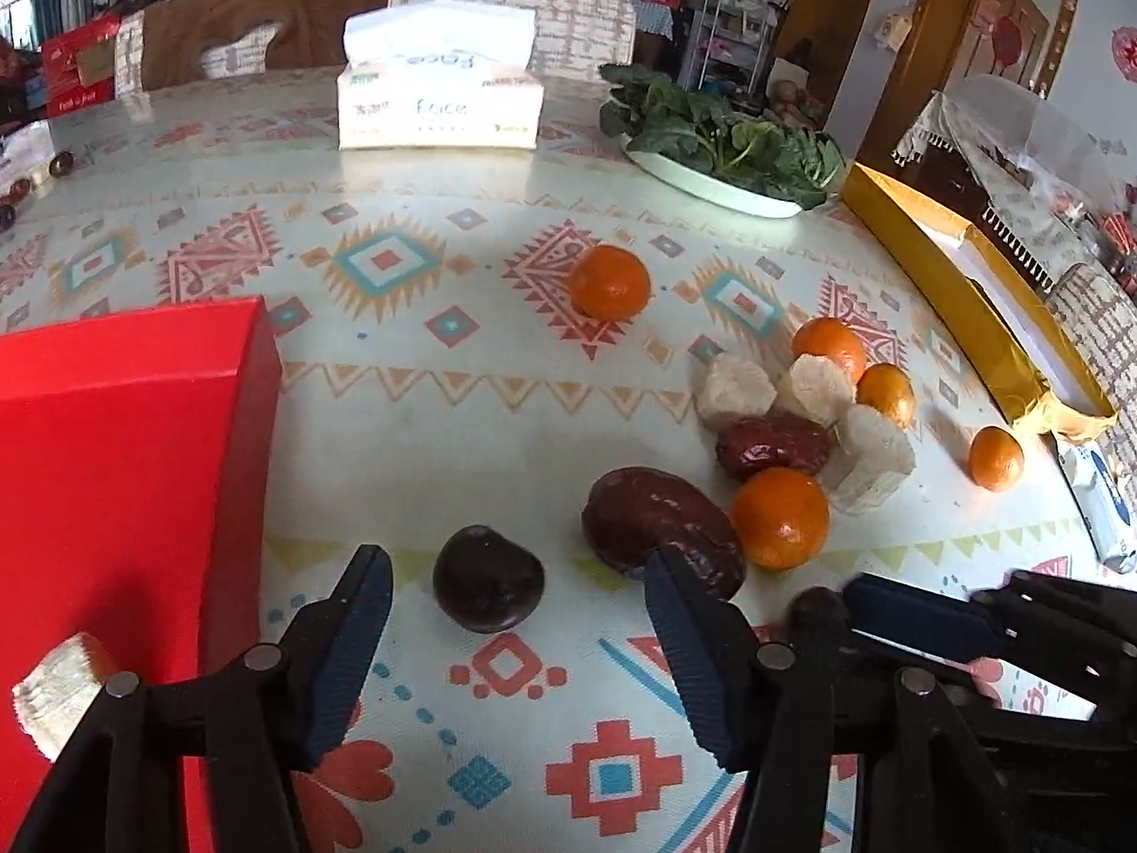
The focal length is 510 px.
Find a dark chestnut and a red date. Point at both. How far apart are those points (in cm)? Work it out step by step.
Dark chestnut: pixel (486, 579), depth ≈ 12.0 cm
Red date: pixel (782, 439), depth ≈ 15.8 cm
Difference across the image ≈ 10.2 cm
Depth difference = 15.8 - 12.0 = 3.8 cm
Straight-line distance = √(difference across the image² + depth difference²) = √(10.2² + 3.8²) = 10.9 cm
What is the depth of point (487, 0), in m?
0.60
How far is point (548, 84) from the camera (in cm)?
47.7
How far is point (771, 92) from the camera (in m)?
2.73
